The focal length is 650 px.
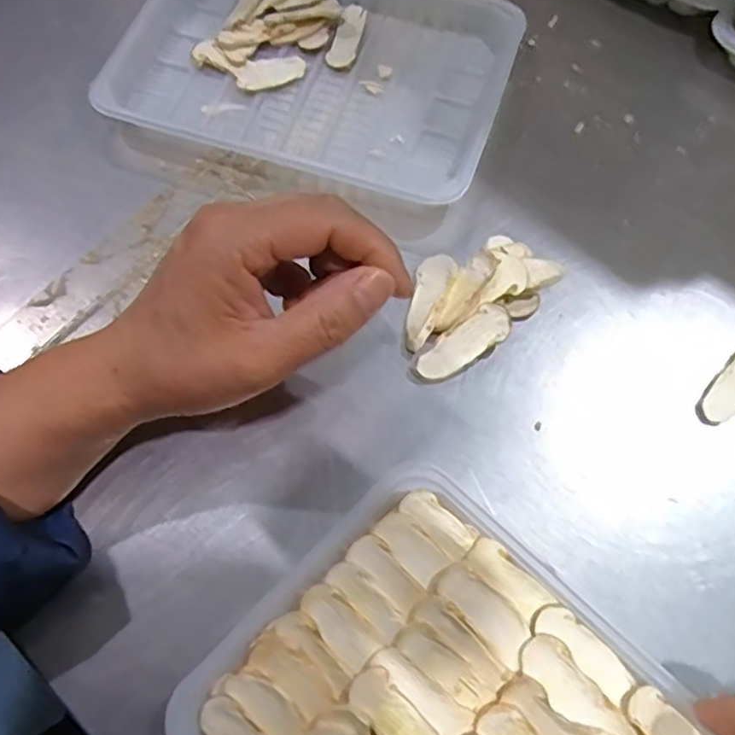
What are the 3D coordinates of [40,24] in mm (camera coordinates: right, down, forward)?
(-225, -236, 437)

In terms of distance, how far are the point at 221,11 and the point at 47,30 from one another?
121mm

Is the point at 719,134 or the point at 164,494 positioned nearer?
the point at 164,494

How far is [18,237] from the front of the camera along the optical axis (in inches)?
14.71

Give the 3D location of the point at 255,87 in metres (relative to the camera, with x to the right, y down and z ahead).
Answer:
(-0.070, -0.174, 0.403)

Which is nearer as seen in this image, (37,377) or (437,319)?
(37,377)

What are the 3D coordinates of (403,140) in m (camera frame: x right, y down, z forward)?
(0.021, -0.137, 0.397)

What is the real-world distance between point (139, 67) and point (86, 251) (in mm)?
129

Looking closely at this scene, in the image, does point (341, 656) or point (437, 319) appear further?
point (437, 319)

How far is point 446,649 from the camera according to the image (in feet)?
0.883

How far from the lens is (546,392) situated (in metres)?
0.341

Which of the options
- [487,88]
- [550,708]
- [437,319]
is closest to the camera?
[550,708]

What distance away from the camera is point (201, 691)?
26.2 centimetres

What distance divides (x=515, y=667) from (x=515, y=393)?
0.132 metres

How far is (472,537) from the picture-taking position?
11.32 inches

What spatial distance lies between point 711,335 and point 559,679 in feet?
0.648

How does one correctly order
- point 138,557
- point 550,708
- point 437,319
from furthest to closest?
point 437,319 → point 138,557 → point 550,708

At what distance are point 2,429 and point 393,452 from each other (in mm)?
178

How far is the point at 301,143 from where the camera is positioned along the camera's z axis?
393 millimetres

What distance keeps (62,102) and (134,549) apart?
28.3 centimetres

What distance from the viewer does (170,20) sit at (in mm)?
421

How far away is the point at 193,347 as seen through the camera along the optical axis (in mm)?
244

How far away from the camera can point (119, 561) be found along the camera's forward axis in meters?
0.302
